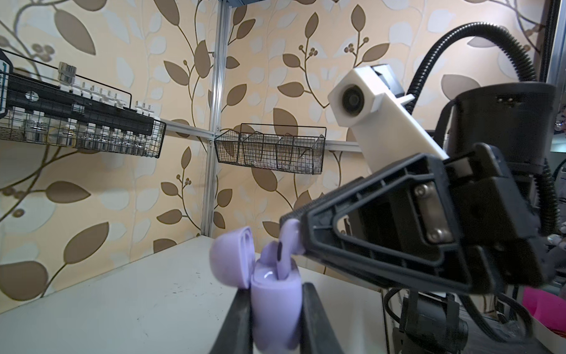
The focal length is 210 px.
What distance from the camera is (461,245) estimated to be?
0.103m

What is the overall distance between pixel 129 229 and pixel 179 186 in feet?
0.699

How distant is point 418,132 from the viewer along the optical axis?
0.141m

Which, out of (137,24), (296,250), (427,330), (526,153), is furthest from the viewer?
(137,24)

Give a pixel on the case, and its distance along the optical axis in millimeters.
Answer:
(275,316), 72 millimeters

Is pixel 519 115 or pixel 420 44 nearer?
pixel 519 115

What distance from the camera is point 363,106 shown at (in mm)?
152

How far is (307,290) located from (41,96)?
49.9 centimetres

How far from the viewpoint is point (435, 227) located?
10.6 cm

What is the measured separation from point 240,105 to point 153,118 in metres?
0.441

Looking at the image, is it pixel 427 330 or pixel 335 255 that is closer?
pixel 335 255

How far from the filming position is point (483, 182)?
0.342 feet

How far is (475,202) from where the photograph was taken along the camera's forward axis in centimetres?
10.6

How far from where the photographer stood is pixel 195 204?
0.888 metres

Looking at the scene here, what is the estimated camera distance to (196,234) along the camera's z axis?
0.912m

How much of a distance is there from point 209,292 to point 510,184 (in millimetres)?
593

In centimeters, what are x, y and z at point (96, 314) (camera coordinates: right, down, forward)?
(-38.8, 26.7, 42.7)

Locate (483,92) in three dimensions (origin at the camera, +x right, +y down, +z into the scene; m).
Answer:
(0.150, -0.059, 0.162)
